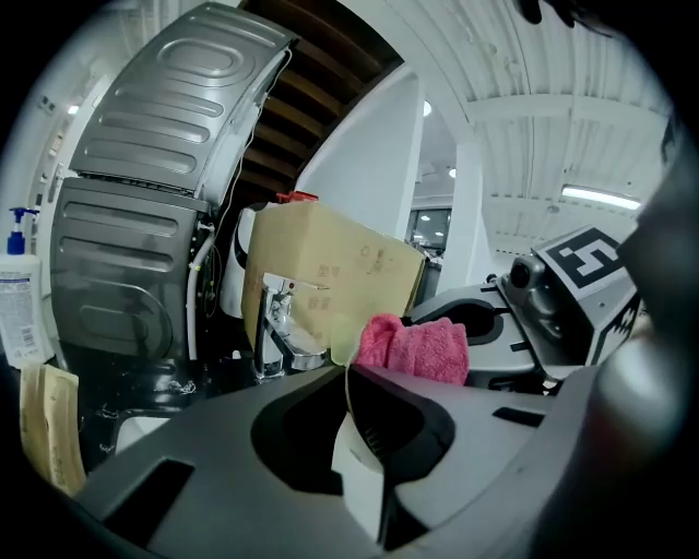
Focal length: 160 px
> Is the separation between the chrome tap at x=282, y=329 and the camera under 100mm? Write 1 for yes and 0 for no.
0
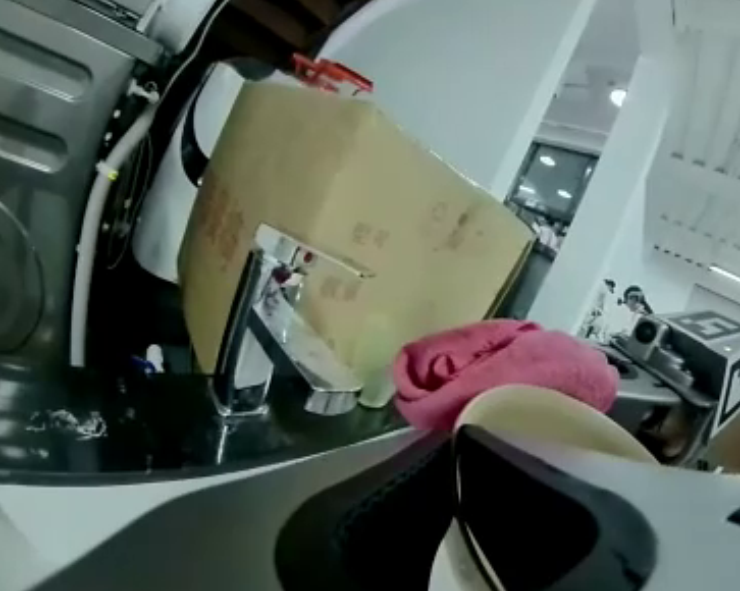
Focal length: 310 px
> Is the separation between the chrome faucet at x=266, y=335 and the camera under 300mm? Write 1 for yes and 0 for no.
1
